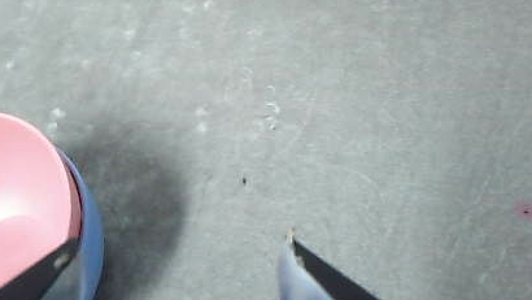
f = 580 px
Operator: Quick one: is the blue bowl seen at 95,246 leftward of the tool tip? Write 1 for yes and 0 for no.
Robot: 1
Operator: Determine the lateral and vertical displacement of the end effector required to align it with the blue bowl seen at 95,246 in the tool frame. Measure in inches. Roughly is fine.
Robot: It's 2in to the left and 4in down in the gripper's frame.
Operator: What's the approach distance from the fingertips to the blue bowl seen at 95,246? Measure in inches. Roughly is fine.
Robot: 7in more.
